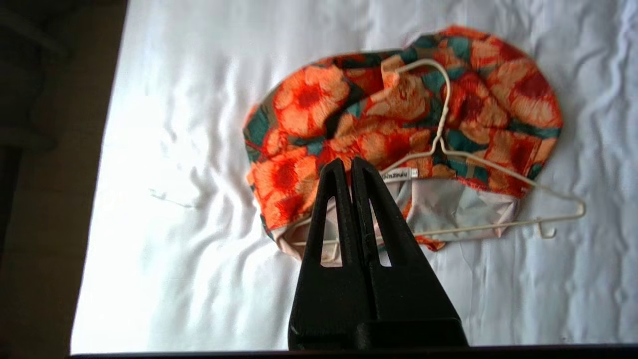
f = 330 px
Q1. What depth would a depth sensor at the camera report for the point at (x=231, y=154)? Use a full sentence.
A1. From where the picture was taken, the point at (x=231, y=154) is about 0.444 meters away.

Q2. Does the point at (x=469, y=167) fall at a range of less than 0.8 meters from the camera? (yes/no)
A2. Yes

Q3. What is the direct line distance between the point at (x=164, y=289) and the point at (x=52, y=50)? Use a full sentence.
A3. A string stretched from the point at (x=164, y=289) to the point at (x=52, y=50) would measure 1.170 meters.

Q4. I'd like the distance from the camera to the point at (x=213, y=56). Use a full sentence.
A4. The scene depth at the point at (x=213, y=56) is 0.451 meters.

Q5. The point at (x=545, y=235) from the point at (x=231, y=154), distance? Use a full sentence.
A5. The Euclidean distance from the point at (x=545, y=235) to the point at (x=231, y=154) measures 0.444 meters.

